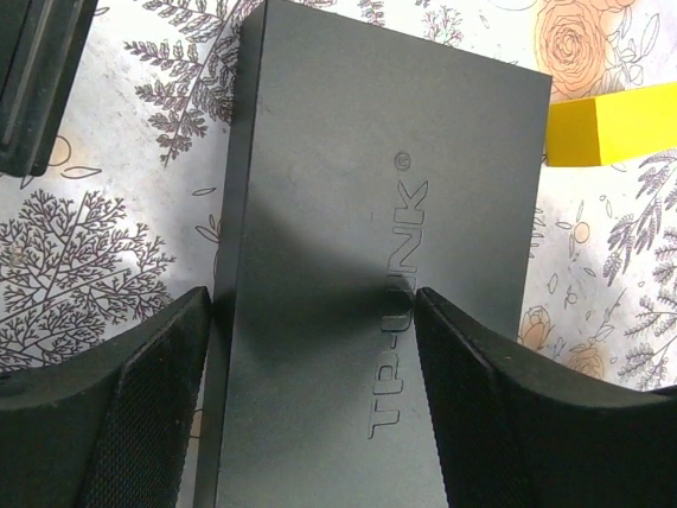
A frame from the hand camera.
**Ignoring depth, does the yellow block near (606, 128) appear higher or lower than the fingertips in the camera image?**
higher

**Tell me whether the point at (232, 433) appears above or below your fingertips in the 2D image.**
below

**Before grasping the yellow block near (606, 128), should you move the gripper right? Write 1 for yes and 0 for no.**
1

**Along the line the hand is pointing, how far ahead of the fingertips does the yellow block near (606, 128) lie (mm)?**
approx. 62 mm

